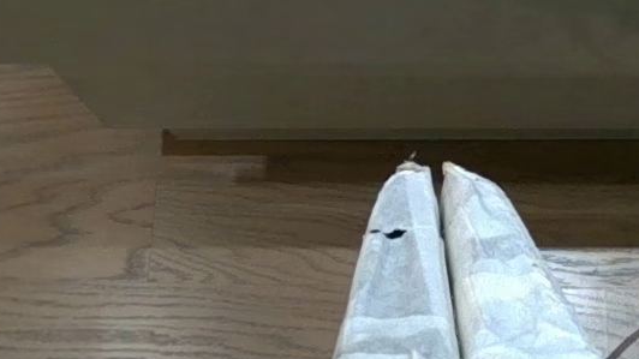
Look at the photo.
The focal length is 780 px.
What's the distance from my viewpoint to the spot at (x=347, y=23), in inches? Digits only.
25.9
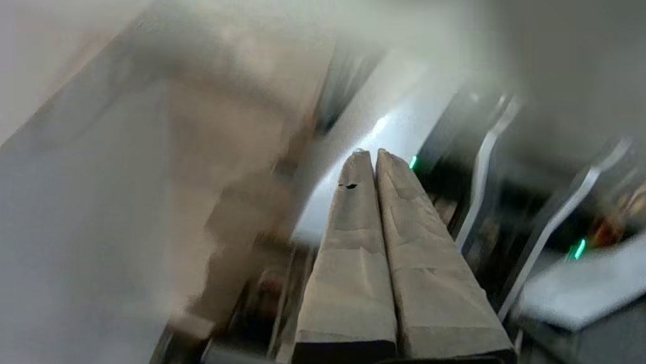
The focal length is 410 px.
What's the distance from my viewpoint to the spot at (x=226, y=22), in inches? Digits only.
28.6
